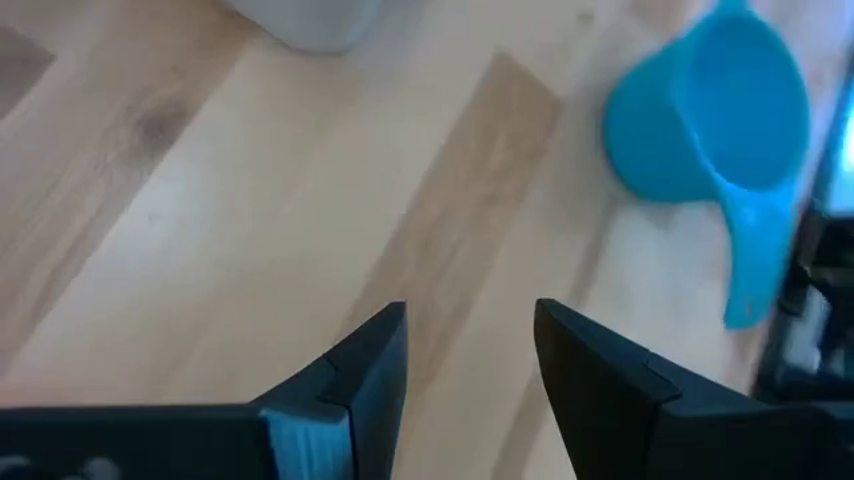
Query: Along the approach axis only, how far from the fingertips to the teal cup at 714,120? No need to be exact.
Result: 15 cm.
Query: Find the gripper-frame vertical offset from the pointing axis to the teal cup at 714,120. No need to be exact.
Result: Just 4 cm up.
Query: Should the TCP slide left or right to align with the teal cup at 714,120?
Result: Right, judging by the image.
